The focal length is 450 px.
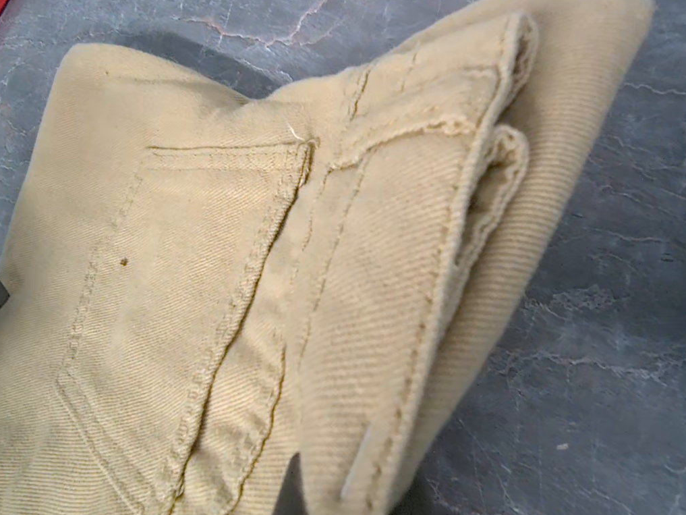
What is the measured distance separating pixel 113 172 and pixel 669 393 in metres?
0.275

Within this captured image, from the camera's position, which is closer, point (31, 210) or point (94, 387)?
point (94, 387)

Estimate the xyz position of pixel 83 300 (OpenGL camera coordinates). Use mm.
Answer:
(-136, -20, -240)

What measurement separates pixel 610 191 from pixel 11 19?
0.456 m

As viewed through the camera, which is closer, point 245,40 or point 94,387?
point 94,387

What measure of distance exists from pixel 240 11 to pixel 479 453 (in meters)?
0.261

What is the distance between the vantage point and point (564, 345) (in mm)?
179

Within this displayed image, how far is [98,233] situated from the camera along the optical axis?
0.247m

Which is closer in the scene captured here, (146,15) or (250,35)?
(250,35)

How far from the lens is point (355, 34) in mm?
241

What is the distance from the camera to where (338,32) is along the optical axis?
0.804 feet

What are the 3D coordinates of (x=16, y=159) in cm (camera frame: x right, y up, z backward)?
(-23.8, 6.7, -33.1)

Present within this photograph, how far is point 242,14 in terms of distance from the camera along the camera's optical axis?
0.896 ft

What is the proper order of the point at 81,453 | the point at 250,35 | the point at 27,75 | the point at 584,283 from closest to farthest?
the point at 584,283
the point at 81,453
the point at 250,35
the point at 27,75

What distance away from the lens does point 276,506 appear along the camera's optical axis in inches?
3.44

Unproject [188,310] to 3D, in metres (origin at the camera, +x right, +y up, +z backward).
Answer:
(-0.066, -0.020, -0.195)

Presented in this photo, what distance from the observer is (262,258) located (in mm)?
179

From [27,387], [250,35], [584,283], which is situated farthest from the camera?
[250,35]

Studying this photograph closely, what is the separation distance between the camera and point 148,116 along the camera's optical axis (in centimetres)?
24.2

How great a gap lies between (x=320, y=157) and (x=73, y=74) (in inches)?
7.72

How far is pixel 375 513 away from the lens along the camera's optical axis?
0.068m

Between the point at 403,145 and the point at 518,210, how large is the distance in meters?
0.029

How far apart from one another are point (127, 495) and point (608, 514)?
18.2 cm
